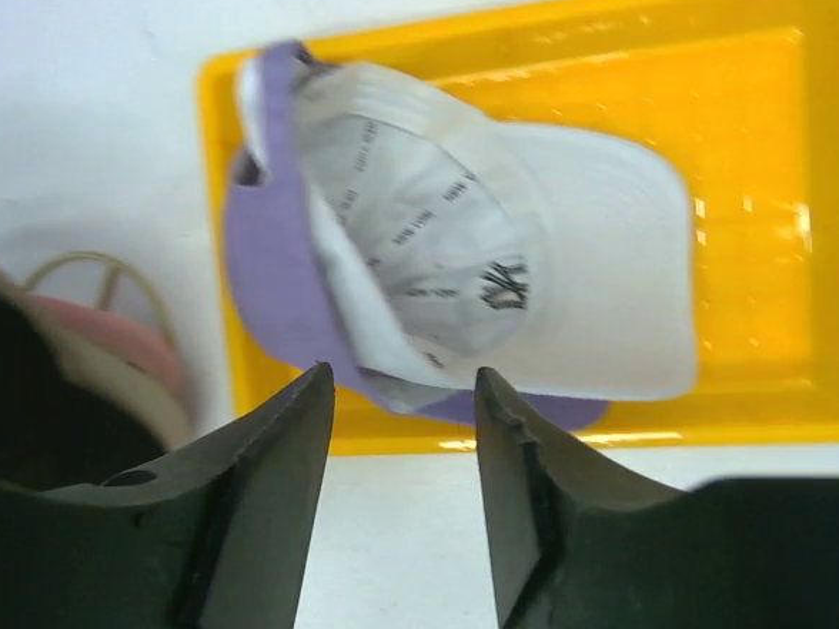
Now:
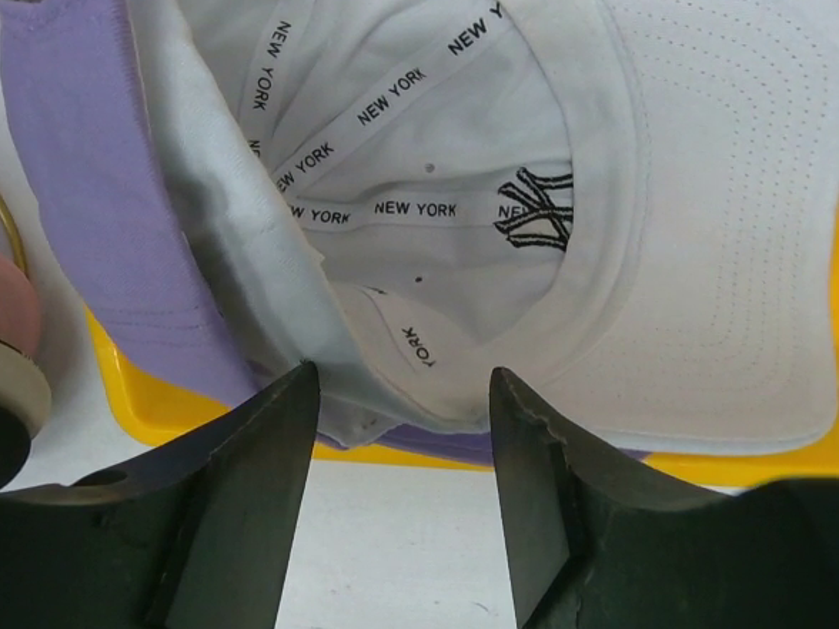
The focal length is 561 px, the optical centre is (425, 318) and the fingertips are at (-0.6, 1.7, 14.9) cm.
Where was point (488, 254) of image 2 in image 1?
[478, 316]
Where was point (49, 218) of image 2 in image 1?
[245, 286]
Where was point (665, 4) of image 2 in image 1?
[563, 168]
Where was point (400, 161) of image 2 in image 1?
[421, 264]
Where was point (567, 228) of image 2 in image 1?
[524, 295]
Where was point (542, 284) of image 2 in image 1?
[511, 328]
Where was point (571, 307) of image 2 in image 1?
[530, 336]
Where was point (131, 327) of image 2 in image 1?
[288, 340]
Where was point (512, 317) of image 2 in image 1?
[493, 344]
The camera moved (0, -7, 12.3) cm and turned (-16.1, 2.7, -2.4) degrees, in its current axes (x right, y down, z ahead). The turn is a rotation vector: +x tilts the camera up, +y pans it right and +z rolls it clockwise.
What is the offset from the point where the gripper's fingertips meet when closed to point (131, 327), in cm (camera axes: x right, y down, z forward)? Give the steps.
Same point in image 1: (288, 340)
Lens distortion: small
Corrected for the turn = (288, 340) rotated by (16.1, -2.7, 2.4) degrees = (257, 172)
Disparity in y = 172 - 327 = -155 px
Pixels from centre = 172 - 318 = -146 px
Depth = (focal length * move down - pixels from centre * move ahead) / disparity = (561 * (-7) - (-146) * 12.3) / (-155) = (-3927 - (-1795.8)) / (-155) = -2131.2 / (-155) = 13.7 cm
Right of the camera = (x - centre x) * depth / focal length = (131 - 425) * 13.7 / 561 = -7.2 cm
Down from the camera = (y - centre y) * depth / focal length = (327 - 318) * 13.7 / 561 = 0.2 cm
From the fingertips = (right, down, depth) - fingertips = (-7.2, 0.2, 13.7) - (-0.6, 1.7, 14.9) = (-6.6, -1.5, -1.2) cm
Would closing now pinch that exact spot? no
